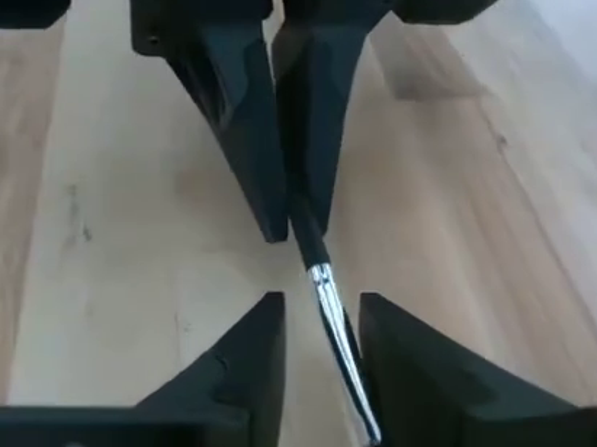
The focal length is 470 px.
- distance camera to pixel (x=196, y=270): 13.8 cm
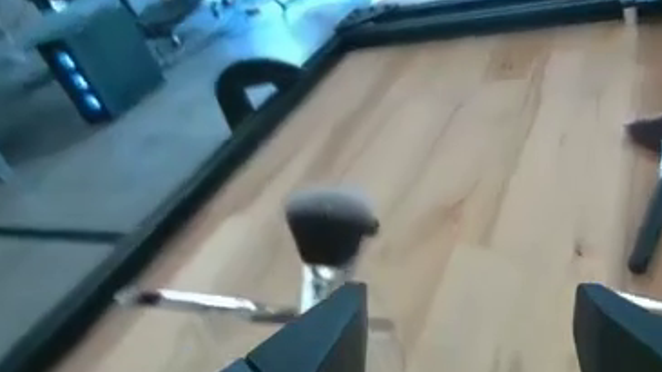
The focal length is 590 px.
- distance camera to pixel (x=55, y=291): 216.3 cm
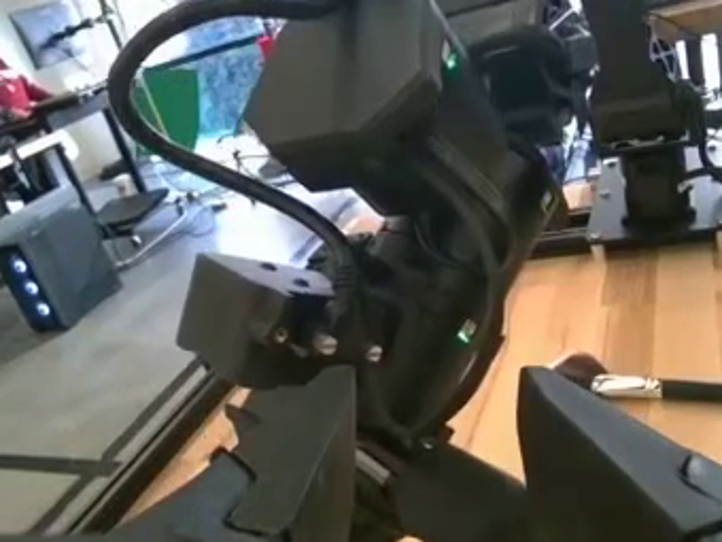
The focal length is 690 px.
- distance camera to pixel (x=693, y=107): 57.7 cm
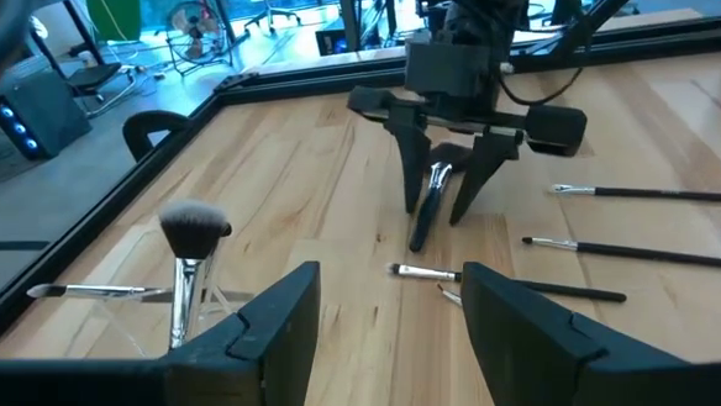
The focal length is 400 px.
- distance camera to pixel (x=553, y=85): 50.5 cm
